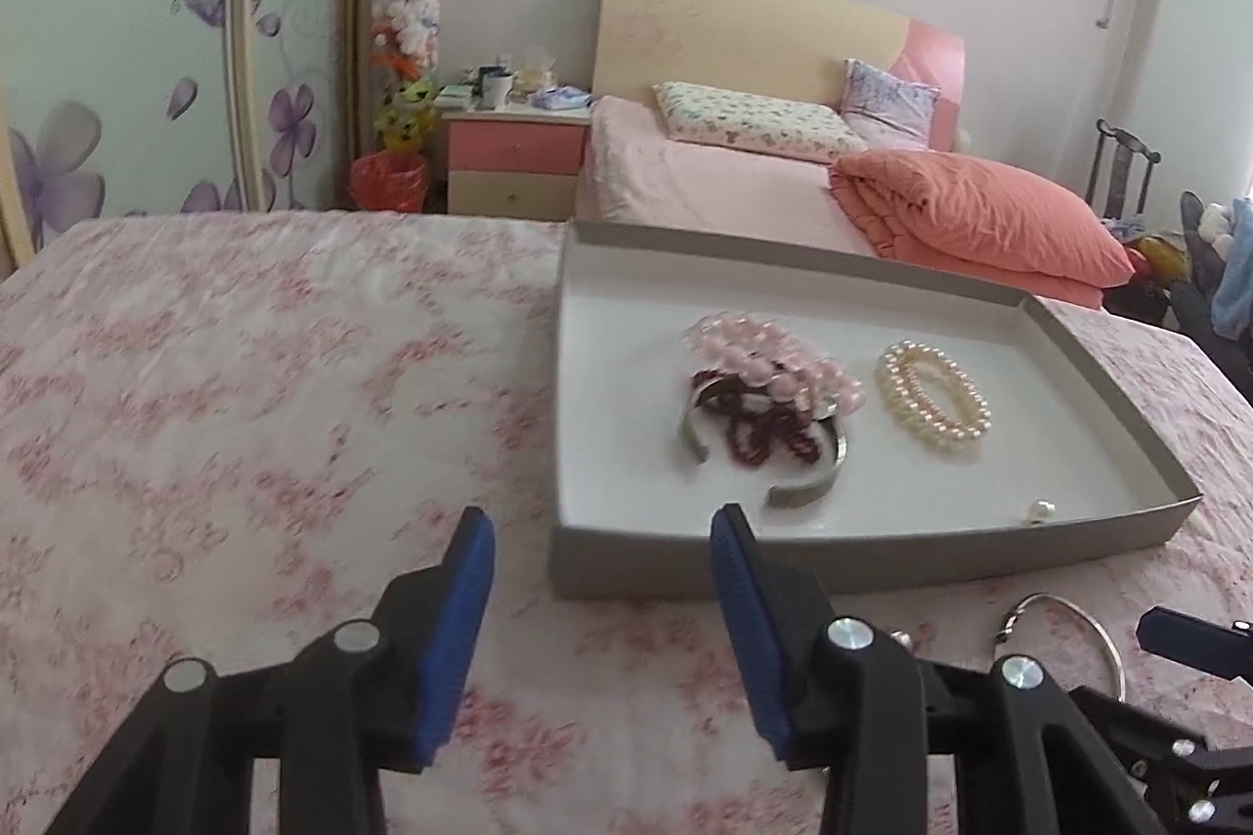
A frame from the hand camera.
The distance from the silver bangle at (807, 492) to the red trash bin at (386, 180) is one hundred eighty-one centimetres.
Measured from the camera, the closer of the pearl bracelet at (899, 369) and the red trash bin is the pearl bracelet.
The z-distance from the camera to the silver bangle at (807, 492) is twenty-one centimetres.
